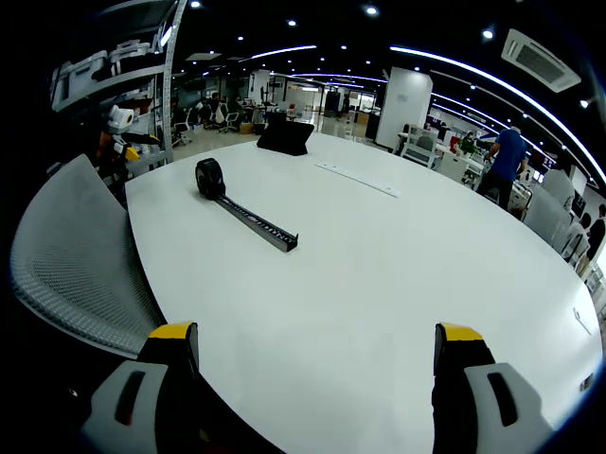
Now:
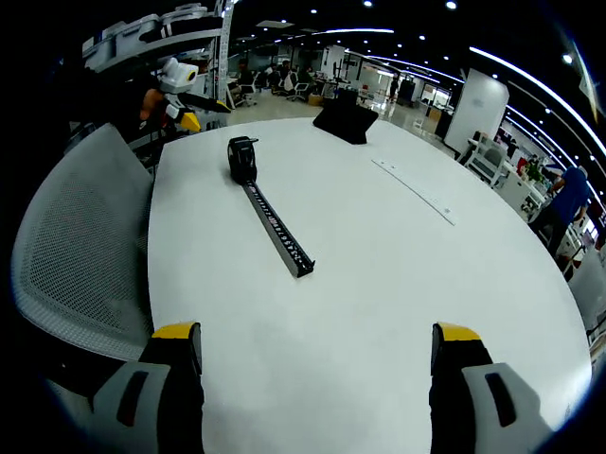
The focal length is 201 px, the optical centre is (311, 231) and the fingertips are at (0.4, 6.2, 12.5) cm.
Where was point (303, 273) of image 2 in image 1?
[291, 248]
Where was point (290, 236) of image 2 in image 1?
[271, 225]
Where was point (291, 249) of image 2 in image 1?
[275, 233]
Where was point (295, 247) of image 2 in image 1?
[278, 231]
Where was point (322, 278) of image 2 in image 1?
[306, 250]
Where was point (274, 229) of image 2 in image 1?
[255, 223]
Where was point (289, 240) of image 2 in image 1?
[271, 228]
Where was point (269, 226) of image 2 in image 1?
[250, 223]
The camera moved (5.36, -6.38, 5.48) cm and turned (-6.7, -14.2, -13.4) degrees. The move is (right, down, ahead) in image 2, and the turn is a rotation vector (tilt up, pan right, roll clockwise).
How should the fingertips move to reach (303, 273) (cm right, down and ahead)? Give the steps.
Same point in image 1: (291, 248)
Lens distortion: small
With the camera's turn undone = (291, 248) rotated by (6.7, 14.2, 13.4) degrees = (340, 225)
Shift in y = 225 - 273 = -48 px
Pixels from centre = 225 - 231 = -6 px
Depth = (focal length · move down - pixels from centre · move ahead) / shift = (201 · (-6.38) - (-6) · 5.48) / (-48) = (-1282.38 - (-32.88)) / (-48) = -1249.5 / (-48) = 26.0 cm
Right of the camera = (x - centre x) · depth / focal length = (303 - 311) · 26.0 / 201 = -1.0 cm
Down from the camera = (y - centre y) · depth / focal length = (273 - 231) · 26.0 / 201 = 5.4 cm
From the fingertips = (right, down, depth) - fingertips = (-1.0, 5.4, 26.0) - (0.4, 6.2, 12.5) = (-1.4, -0.8, 13.5) cm
If I closed now, would that point be between the fingertips? no
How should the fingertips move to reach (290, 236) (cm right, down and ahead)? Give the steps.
Same point in image 1: (271, 225)
Lens distortion: small
With the camera's turn undone = (271, 225) rotated by (6.7, 14.2, 13.4) degrees = (326, 198)
Shift in y = 198 - 236 = -38 px
Pixels from centre = 198 - 231 = -33 px
Depth = (focal length · move down - pixels from centre · move ahead) / shift = (201 · (-6.38) - (-33) · 5.48) / (-38) = (-1282.38 - (-180.84)) / (-38) = -1101.54 / (-38) = 29.0 cm
Right of the camera = (x - centre x) · depth / focal length = (290 - 311) · 29.0 / 201 = -3.0 cm
Down from the camera = (y - centre y) · depth / focal length = (236 - 231) · 29.0 / 201 = 0.7 cm
From the fingertips = (right, down, depth) - fingertips = (-3.0, 0.7, 29.0) - (0.4, 6.2, 12.5) = (-3.4, -5.5, 16.5) cm
If I closed now, would that point be between the fingertips? no
